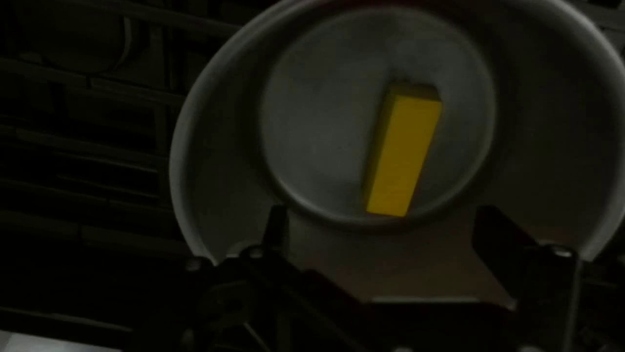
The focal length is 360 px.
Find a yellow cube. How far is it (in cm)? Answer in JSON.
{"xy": [406, 151], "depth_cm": 20.8}
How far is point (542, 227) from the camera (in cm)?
18.7
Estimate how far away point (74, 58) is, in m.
0.242
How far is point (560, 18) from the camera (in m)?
0.109
